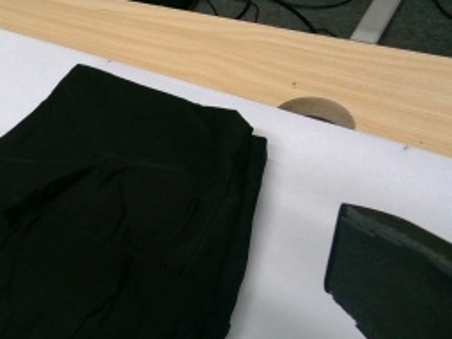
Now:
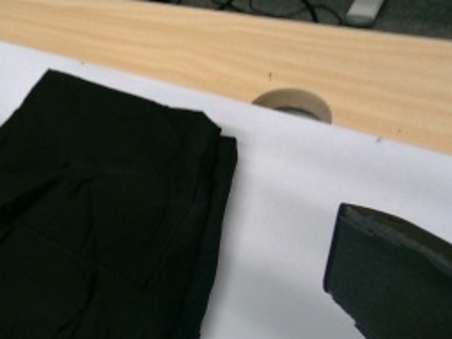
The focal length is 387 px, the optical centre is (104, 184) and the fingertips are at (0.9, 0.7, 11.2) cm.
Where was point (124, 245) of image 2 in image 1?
[158, 235]
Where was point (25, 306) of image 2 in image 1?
[54, 291]
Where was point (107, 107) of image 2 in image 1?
[137, 103]
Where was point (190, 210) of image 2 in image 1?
[223, 204]
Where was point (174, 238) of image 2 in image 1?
[208, 230]
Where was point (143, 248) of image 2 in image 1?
[177, 238]
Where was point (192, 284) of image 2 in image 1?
[224, 276]
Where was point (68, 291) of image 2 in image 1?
[99, 278]
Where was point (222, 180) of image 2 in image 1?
[253, 178]
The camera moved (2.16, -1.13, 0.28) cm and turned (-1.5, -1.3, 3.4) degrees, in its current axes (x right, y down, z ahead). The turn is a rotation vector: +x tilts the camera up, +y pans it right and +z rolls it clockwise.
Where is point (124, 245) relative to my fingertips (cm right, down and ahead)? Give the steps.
Match in image 1: (158, 235)
Lens distortion: small
Without the rotation = (158, 235) rotated by (1.5, 1.3, -3.4) degrees = (169, 221)
Disparity in x = 169 − 124 = 45 px
Pixels from centre = 169 − 104 = 65 px
Depth = (focal length × move right − pixels from centre × move ahead) ÷ disparity = (387 × 2.16 − 65 × 0.28) ÷ 45 = (835.92 − 18.2) ÷ 45 = 817.72 ÷ 45 = 18.2 cm
Right of the camera = (x − centre x) × depth ÷ focal length = (124 − 104) × 18.2 ÷ 387 = 0.9 cm
Down from the camera = (y − centre y) × depth ÷ focal length = (245 − 184) × 18.2 ÷ 387 = 2.9 cm
From the fingertips = (right, down, depth) − fingertips = (0.9, 2.9, 18.2) − (0.9, 0.7, 11.2) = (0.0, 2.2, 7.0) cm
If I closed now, would that point be between the fingertips? no
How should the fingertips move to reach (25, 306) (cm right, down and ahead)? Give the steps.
Match in image 1: (54, 291)
Lens distortion: small
Without the rotation = (54, 291) rotated by (1.5, 1.3, -3.4) degrees = (69, 282)
Disparity in x = 69 − 25 = 44 px
Pixels from centre = 69 − 104 = -35 px
Depth = (focal length × move right − pixels from centre × move ahead) ÷ disparity = (387 × 2.16 − (-35) × 0.28) ÷ 44 = (835.92 − (-9.8)) ÷ 44 = 845.72 ÷ 44 = 19.2 cm
Right of the camera = (x − centre x) × depth ÷ focal length = (25 − 104) × 19.2 ÷ 387 = -3.9 cm
Down from the camera = (y − centre y) × depth ÷ focal length = (306 − 184) × 19.2 ÷ 387 = 6.1 cm
From the fingertips = (right, down, depth) − fingertips = (-3.9, 6.1, 19.2) − (0.9, 0.7, 11.2) = (-4.8, 5.4, 8.0) cm
If I closed now, would that point be between the fingertips? no
